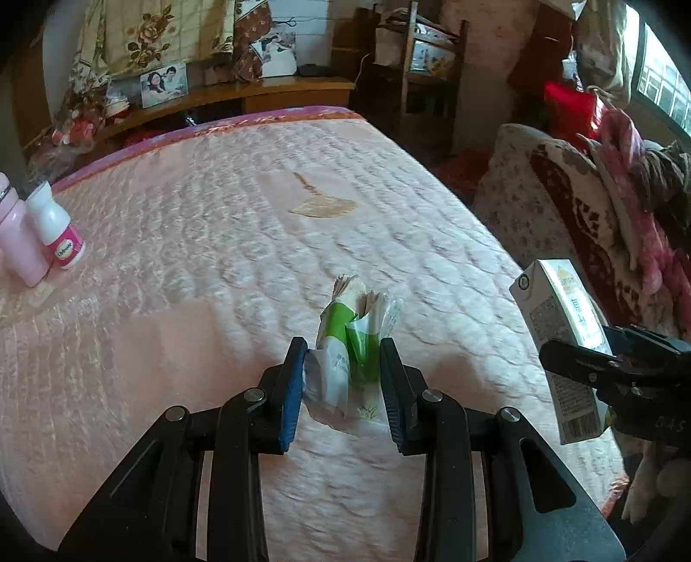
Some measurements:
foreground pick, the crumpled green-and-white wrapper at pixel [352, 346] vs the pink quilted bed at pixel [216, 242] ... the crumpled green-and-white wrapper
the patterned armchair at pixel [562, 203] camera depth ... 51.1 centimetres
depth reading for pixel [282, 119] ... 46.6 centimetres
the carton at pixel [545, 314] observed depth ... 12.2 centimetres
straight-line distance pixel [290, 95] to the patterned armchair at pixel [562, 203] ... 118.3 centimetres
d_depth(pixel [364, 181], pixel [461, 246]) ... 6.1 centimetres
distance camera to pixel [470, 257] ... 25.0 centimetres
